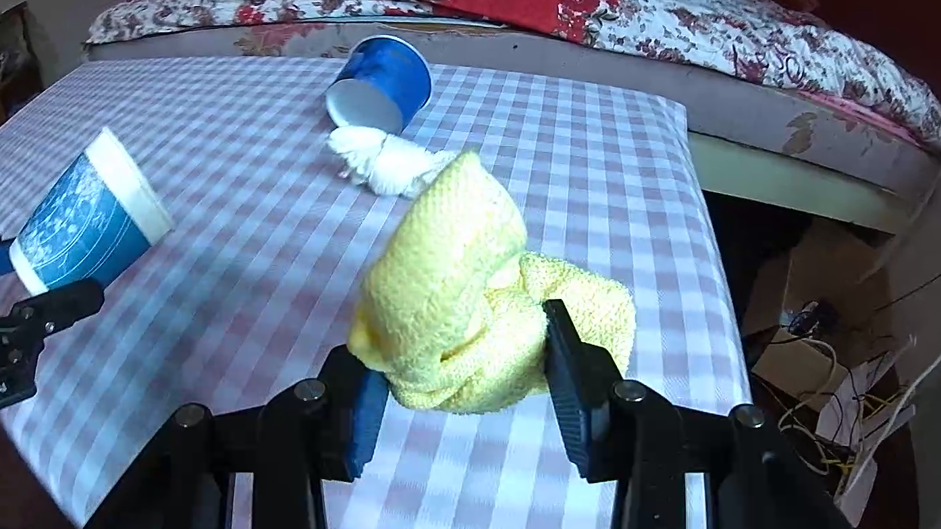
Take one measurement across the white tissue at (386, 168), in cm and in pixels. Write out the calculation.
True span ~ 4.1 cm
Endpoints: (379, 194), (396, 135)
Span in pixels = sqrt((396 - 379)**2 + (194 - 135)**2) = 61 px
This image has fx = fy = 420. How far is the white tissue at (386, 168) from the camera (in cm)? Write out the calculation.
Depth = focal length * true span / span in pixels = 420 * 4.1 / 61 = 28.2 cm
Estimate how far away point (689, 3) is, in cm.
50.9
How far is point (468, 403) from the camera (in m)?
0.09
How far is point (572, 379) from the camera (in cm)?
7.8
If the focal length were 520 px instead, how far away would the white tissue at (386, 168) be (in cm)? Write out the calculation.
Depth = focal length * true span / span in pixels = 520 * 4.1 / 61 = 35.0 cm
